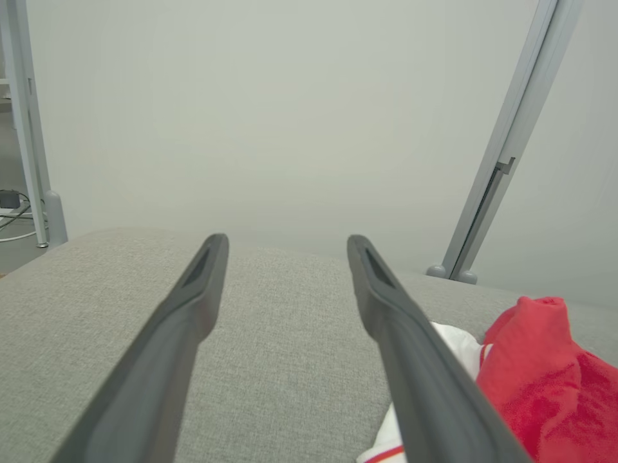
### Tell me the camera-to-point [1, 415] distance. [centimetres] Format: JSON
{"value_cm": 18.5}

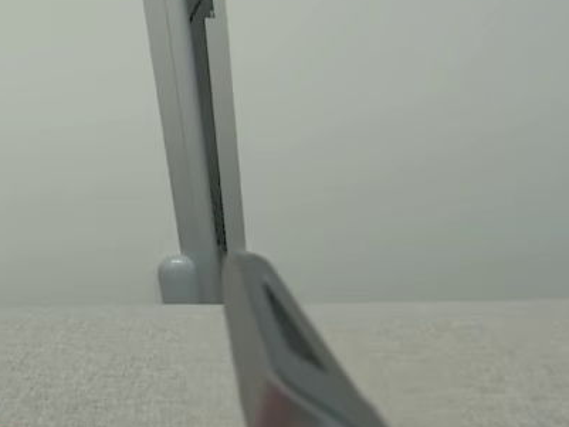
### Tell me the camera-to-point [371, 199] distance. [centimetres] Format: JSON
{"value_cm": 64.1}

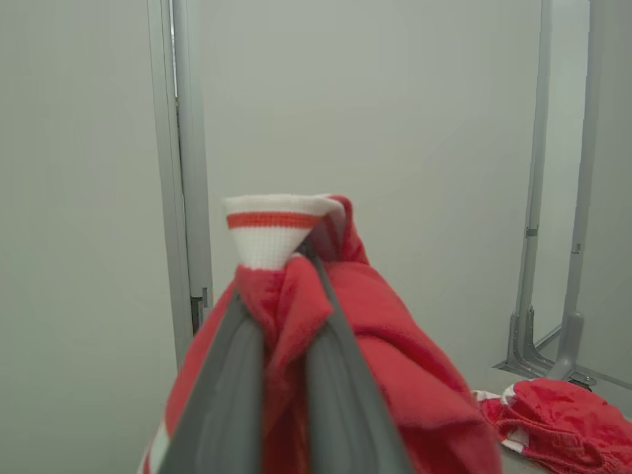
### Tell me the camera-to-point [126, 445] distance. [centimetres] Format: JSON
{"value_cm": 48.8}

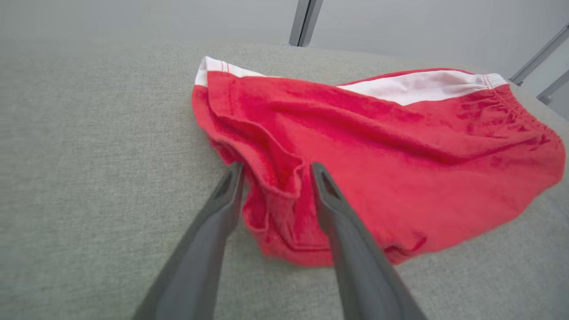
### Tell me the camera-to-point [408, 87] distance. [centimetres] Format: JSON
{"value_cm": 22.8}

